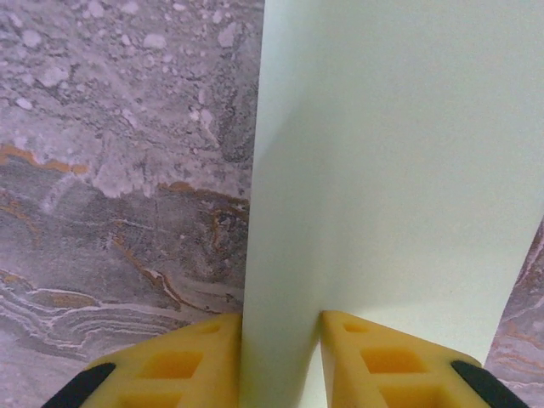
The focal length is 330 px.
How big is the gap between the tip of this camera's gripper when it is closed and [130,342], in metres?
0.043

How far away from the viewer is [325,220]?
8.7 centimetres

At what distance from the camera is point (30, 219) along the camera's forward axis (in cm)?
7.9

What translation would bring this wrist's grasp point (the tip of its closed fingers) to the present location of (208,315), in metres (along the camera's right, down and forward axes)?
(-0.020, -0.003, 0.001)

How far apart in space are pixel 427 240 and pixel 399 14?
5.8cm

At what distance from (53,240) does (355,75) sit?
0.274ft

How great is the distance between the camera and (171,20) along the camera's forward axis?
0.231 feet

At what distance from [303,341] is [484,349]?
0.067 meters

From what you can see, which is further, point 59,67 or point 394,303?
point 394,303

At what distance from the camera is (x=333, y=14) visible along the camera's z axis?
0.073 metres

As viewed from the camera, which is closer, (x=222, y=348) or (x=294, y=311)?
(x=222, y=348)

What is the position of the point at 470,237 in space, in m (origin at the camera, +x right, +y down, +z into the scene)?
(0.056, 0.010, 0.096)

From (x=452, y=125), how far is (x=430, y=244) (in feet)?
0.109

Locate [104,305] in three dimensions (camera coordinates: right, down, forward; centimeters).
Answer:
(-4.6, 2.7, 8.9)

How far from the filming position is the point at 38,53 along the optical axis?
0.069 metres

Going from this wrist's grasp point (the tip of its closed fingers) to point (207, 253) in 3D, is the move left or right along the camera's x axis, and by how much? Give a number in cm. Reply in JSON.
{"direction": "left", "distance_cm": 1.9}

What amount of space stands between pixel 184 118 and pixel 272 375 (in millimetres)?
70

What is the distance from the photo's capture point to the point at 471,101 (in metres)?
0.083

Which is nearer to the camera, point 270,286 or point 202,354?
point 202,354

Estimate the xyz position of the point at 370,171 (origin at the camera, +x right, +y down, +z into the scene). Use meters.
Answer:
(0.024, -0.008, 0.085)

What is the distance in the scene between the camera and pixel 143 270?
87mm

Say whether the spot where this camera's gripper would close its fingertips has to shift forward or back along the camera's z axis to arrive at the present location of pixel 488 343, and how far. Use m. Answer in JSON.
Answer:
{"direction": "forward", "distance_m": 0.019}

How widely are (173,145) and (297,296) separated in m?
0.050

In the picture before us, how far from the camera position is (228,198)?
8.4 cm

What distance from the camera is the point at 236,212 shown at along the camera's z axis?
0.086m
